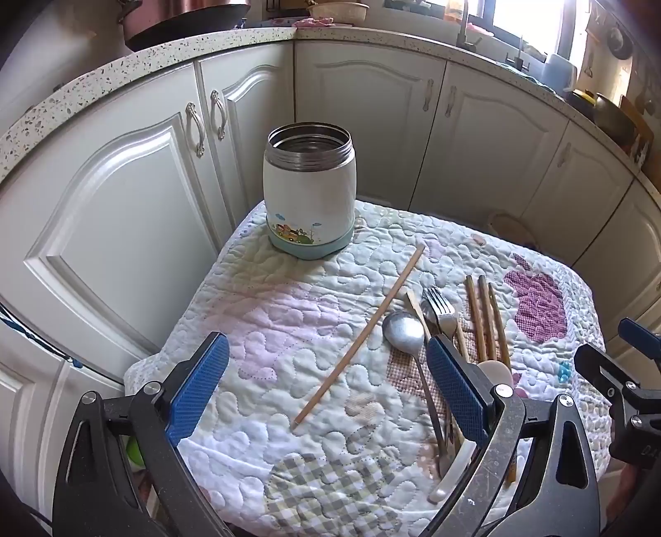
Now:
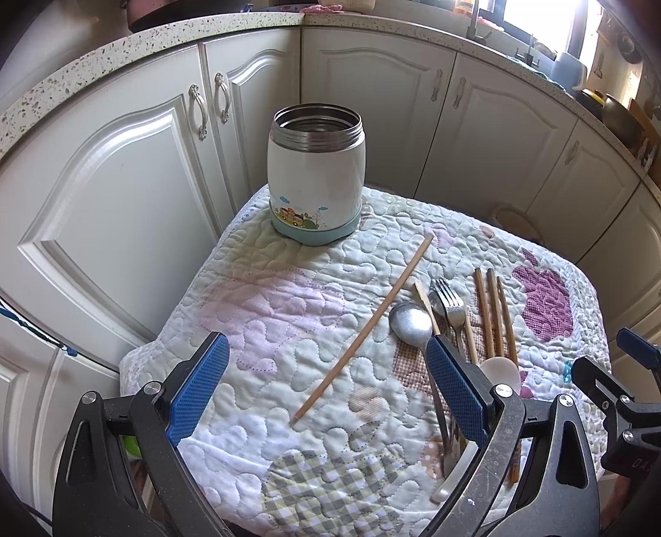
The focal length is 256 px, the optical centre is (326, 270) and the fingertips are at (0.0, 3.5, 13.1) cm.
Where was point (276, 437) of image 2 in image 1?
[277, 441]
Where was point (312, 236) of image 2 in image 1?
[307, 250]
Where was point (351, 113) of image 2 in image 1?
[341, 131]
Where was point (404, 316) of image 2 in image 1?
[397, 324]
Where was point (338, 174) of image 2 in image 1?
[331, 190]
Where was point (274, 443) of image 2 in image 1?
[275, 447]
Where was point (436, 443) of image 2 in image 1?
[431, 445]
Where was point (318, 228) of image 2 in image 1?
[313, 243]
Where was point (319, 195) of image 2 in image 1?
[313, 211]
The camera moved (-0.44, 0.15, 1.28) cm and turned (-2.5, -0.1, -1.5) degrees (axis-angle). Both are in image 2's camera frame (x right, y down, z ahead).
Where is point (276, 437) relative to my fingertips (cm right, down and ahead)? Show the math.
Same point in image 1: (277, 441)
Lens distortion: too large to triangulate
Depth by eye: about 16.5 cm
Right of the camera: about -3.9 cm
Down from the camera: about 13.0 cm
From the fingertips = (right, down, depth) - fingertips = (-3.9, 13.0, 16.5) - (0.0, 3.5, 13.1) = (-3.9, 9.5, 3.4) cm
Would closing now pinch that exact spot? no
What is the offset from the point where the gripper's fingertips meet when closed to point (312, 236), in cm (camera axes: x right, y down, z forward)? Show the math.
Same point in image 1: (307, 250)
Lens distortion: small
Without the rotation = (307, 250) rotated by (2.5, 0.1, 1.5) degrees = (308, 238)
Parallax in x = 308 - 312 = -4 px, too small to triangulate
Depth by eye: about 26.4 cm
Right of the camera = (x - centre x) * depth / focal length = (312 - 326) * 26.4 / 256 = -1.4 cm
Down from the camera = (y - centre y) * depth / focal length = (236 - 270) * 26.4 / 256 = -3.5 cm
From the fingertips = (right, down, depth) - fingertips = (-1.4, -3.5, 26.4) - (0.0, 3.5, 13.1) = (-1.4, -7.0, 13.3) cm
Would closing now pinch that exact spot? no
